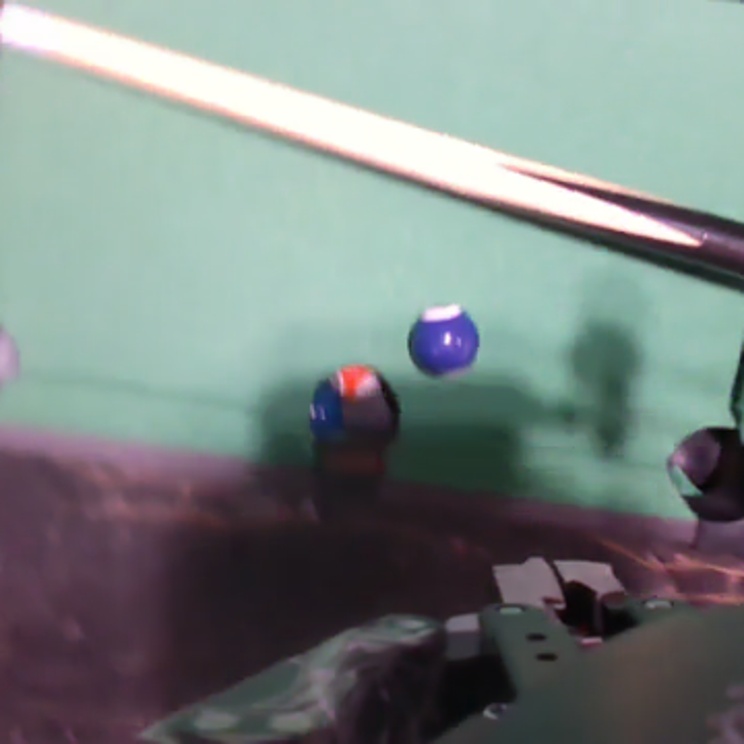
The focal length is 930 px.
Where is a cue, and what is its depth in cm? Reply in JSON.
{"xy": [552, 197], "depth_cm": 32.4}
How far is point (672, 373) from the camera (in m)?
0.367
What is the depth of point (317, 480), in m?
0.349
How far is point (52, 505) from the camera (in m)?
0.419
